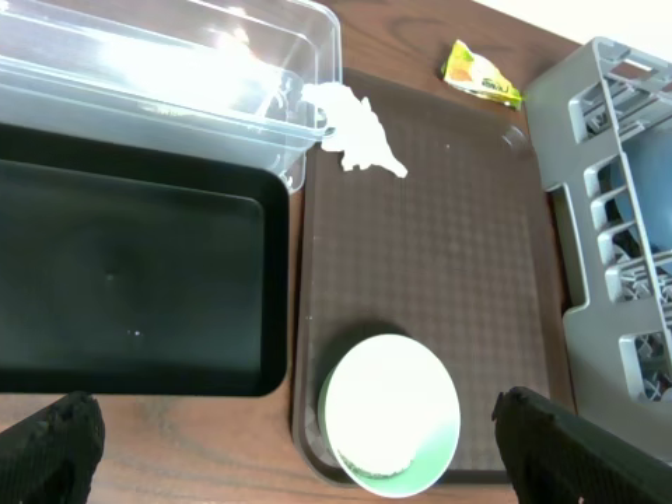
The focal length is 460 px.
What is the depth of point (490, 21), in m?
0.633
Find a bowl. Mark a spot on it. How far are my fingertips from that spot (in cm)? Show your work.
Where the fingertips would meet: pixel (291, 413), depth ≈ 9.5 cm
Bowl: pixel (387, 410), depth ≈ 38.5 cm
Ahead = object depth - fingertip depth = 38.5 - 9.5 = 29.0 cm
Right of the fingertips ≈ 7.8 cm
Down from the fingertips ≈ 10.1 cm
Distance = √(ahead² + right² + down²) = √(29.0² + 7.8² + 10.1²) = 31.7 cm
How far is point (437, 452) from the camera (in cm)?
36.3
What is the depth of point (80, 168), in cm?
37.0
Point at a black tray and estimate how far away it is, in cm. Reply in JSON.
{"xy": [76, 272], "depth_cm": 34.9}
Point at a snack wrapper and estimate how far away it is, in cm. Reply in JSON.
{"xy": [475, 76], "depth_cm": 57.0}
